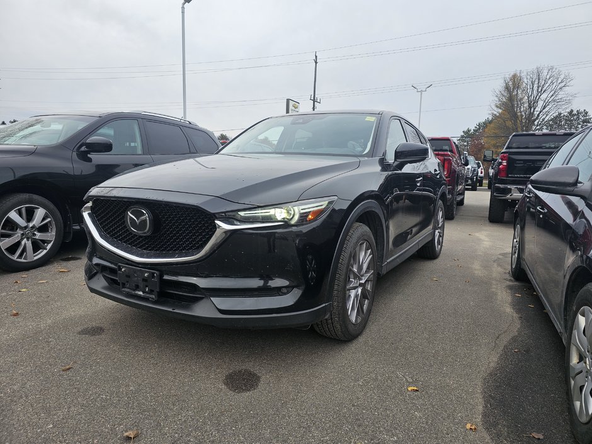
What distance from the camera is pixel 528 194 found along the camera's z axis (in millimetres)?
3795

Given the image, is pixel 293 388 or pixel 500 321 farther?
pixel 500 321

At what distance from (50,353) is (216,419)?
1.29m

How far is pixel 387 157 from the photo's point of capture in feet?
11.1

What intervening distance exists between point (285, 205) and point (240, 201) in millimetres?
244

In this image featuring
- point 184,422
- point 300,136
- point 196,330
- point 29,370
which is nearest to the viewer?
point 184,422

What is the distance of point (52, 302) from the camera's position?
132 inches

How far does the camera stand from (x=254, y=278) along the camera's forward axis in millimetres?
2178

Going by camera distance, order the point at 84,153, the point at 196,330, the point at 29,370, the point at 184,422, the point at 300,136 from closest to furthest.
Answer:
1. the point at 184,422
2. the point at 29,370
3. the point at 196,330
4. the point at 300,136
5. the point at 84,153

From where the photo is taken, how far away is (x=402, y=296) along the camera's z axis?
3773 millimetres

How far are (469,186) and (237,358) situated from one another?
79.5ft

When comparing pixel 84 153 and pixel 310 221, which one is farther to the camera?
pixel 84 153

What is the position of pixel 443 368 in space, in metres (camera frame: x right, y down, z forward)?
(0.90, 0.89, 2.49)

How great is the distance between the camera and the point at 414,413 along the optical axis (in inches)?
80.6

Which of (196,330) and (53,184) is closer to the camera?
(196,330)

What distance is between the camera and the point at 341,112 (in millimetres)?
3848

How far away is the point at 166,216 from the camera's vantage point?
2.26m

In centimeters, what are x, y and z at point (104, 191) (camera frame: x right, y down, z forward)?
(-121, -19, 257)

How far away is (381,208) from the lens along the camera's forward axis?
9.94ft

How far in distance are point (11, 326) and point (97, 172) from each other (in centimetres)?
226

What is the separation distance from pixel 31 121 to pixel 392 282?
4.74 meters

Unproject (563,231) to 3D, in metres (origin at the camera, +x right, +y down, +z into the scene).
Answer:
(1.52, 0.05, 2.32)

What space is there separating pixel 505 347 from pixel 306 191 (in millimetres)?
1789
